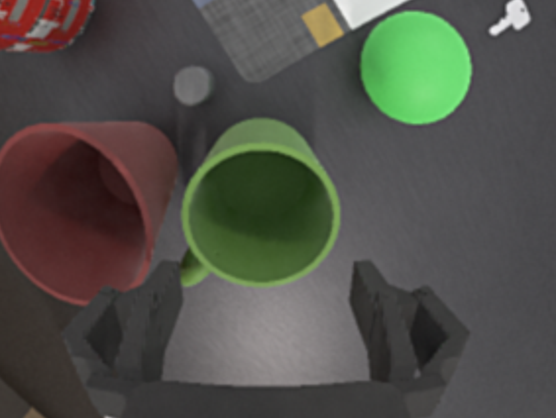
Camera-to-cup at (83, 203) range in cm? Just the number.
19.9
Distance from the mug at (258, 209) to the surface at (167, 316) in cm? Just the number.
12.6
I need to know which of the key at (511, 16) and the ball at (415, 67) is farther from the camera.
key
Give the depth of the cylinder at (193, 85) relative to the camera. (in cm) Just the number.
18.7
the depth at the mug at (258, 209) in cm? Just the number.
23.8
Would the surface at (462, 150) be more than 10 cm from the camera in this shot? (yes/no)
yes
